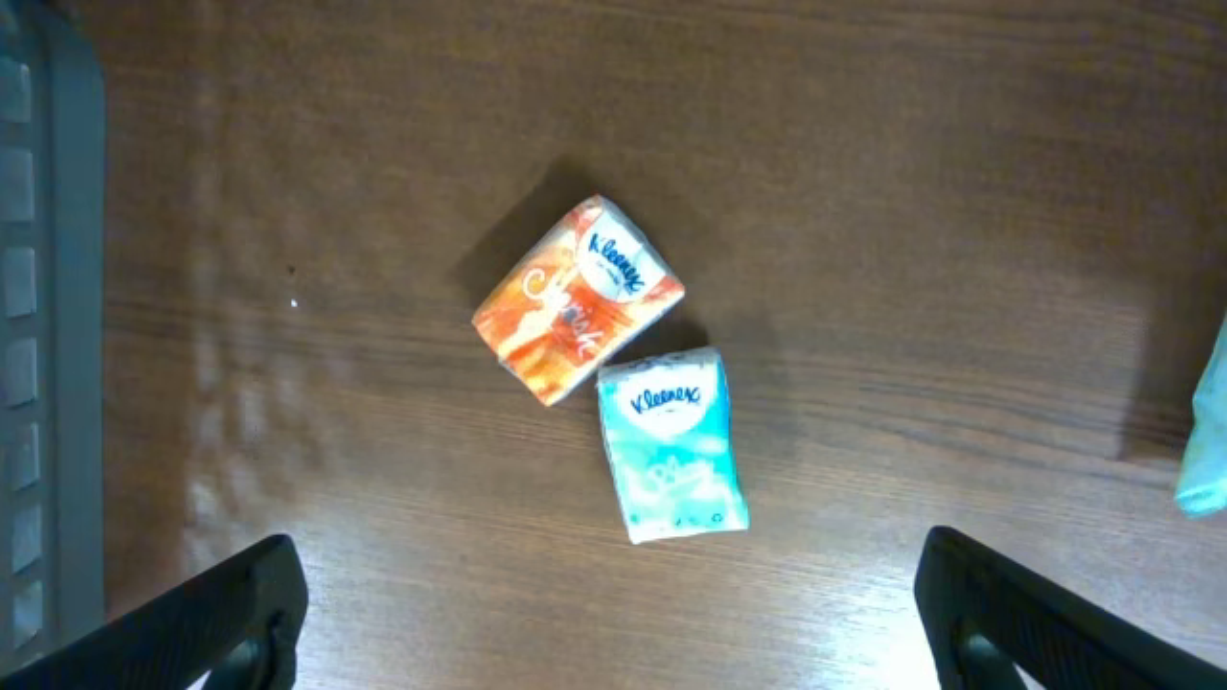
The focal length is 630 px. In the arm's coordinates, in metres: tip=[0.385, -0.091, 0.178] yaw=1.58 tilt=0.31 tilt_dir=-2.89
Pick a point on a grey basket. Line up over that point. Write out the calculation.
Grey basket: pixel (52, 125)
Where the gripper would land: (643, 368)
Offset right in the picture ≈ -0.248 m
Offset up in the picture ≈ 0.096 m
Picture right, in the arm's axes = (cos(yaw), sin(yaw)) = (cos(1.58), sin(1.58)) = (-0.009, 1.000)
Picture up, in the arm's axes = (-sin(yaw), cos(yaw)) = (-1.000, -0.009)
Move = offset right × picture right + offset up × picture up = -0.248 × (-0.009, 1.000) + 0.096 × (-1.000, -0.009) = (-0.094, -0.249) m
New position = tip + move = (0.385, -0.091) + (-0.094, -0.249) = (0.291, -0.340) m
Length of the move = √((-0.094)² + (-0.249)²) = 0.266 m
Lined up before moving (within 0.02 m)? 0.266 ≥ 0.02, so no
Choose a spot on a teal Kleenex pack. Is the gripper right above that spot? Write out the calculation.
Teal Kleenex pack: pixel (662, 393)
Where the gripper would land: (643, 368)
Offset right in the picture ≈ 0.008 m
Offset up in the picture ≈ -0.010 m
Picture right, in the arm's axes = (cos(yaw), sin(yaw)) = (cos(1.58), sin(1.58)) = (-0.009, 1.000)
Picture up, in the arm's axes = (-sin(yaw), cos(yaw)) = (-1.000, -0.009)
Move = offset right × picture right + offset up × picture up = 0.008 × (-0.009, 1.000) + (-0.010) × (-1.000, -0.009) = (0.010, 0.008) m
New position = tip + move = (0.385, -0.091) + (0.010, 0.008) = (0.395, -0.083) m
Length of the move = √(0.010² + 0.008²) = 0.013 m
Lined up (within 0.02 m)? 0.013 < 0.02, so yes
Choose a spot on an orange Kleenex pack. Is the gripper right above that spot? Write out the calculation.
Orange Kleenex pack: pixel (589, 288)
Where the gripper would land: (643, 368)
Offset right in the picture ≈ -0.023 m
Offset up in the picture ≈ 0.032 m
Picture right, in the arm's axes = (cos(yaw), sin(yaw)) = (cos(1.58), sin(1.58)) = (-0.009, 1.000)
Picture up, in the arm's axes = (-sin(yaw), cos(yaw)) = (-1.000, -0.009)
Move = offset right × picture right + offset up × picture up = -0.023 × (-0.009, 1.000) + 0.032 × (-1.000, -0.009) = (-0.032, -0.023) m
New position = tip + move = (0.385, -0.091) + (-0.032, -0.023) = (0.353, -0.114) m
Length of the move = √((-0.032)² + (-0.023)²) = 0.039 m
Lined up (within 0.02 m)? 0.039 ≥ 0.02, so no
